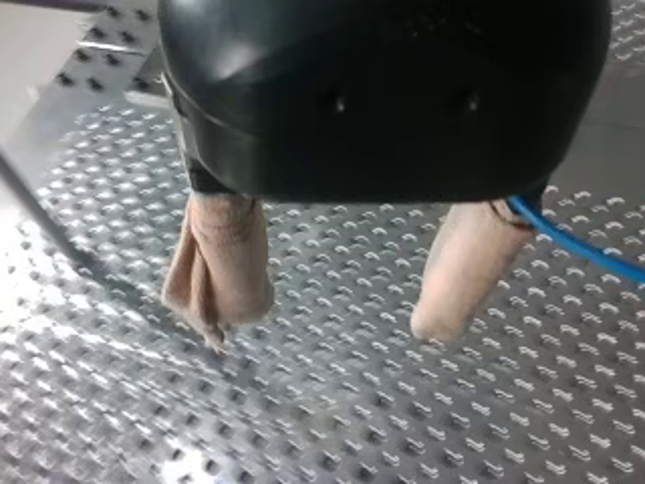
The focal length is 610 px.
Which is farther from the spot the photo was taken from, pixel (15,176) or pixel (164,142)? pixel (164,142)
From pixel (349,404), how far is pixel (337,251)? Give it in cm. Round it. 10
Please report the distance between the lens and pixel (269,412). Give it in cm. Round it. 34
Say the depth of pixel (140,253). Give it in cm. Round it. 41
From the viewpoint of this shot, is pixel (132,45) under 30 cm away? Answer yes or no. no
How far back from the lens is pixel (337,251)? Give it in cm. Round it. 40
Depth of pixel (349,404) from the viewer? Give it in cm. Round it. 34
